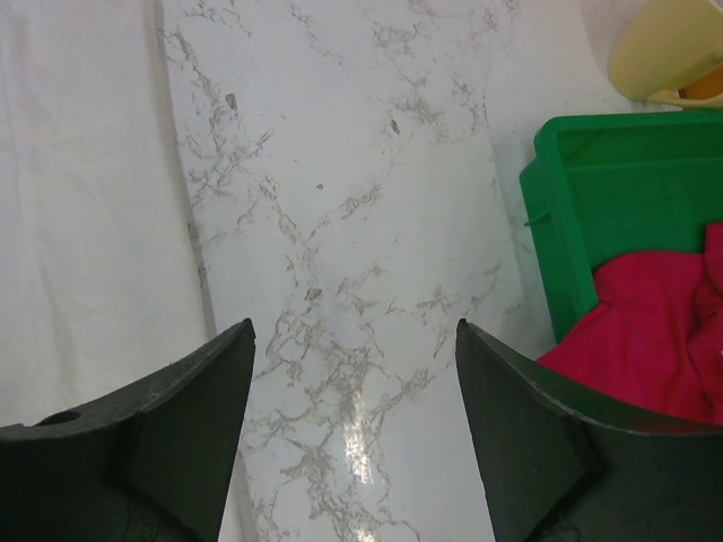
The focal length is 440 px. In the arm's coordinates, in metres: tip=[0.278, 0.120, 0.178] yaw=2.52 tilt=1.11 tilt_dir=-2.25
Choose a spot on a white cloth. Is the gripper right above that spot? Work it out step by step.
White cloth: pixel (102, 307)
Spot straight below the gripper: (326, 359)
Gap right in the image: about -0.148 m
Gap up in the image: about 0.032 m
Image right, in the arm's axes = (cos(yaw), sin(yaw)) = (cos(2.52), sin(2.52)) = (-0.813, 0.582)
Image up, in the arm's axes = (-sin(yaw), cos(yaw)) = (-0.582, -0.813)
Move = gap right * image right + gap up * image up = -0.148 * (-0.813, 0.582) + 0.032 * (-0.582, -0.813) = (0.102, -0.112) m
Target = tip + move = (0.278, 0.120) + (0.102, -0.112) = (0.380, 0.008) m
Length of the move = sqrt(0.102^2 + (-0.112)^2) = 0.151 m
Lined up (within 0.02 m)? 0.151 >= 0.02, so no
